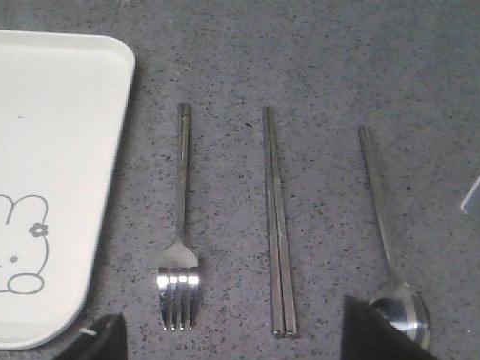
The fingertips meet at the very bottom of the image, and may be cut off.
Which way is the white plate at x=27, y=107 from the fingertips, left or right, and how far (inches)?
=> Roughly 6.2 in to the left.
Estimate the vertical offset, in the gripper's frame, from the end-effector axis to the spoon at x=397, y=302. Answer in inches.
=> Go 2.9 in down.
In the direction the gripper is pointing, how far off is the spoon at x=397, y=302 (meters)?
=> About 0.148 m, forward only.
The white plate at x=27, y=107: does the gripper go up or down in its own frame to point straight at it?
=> Move up.
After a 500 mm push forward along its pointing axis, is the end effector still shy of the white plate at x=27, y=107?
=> No.
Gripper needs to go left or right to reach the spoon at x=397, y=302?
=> Right, no doubt.
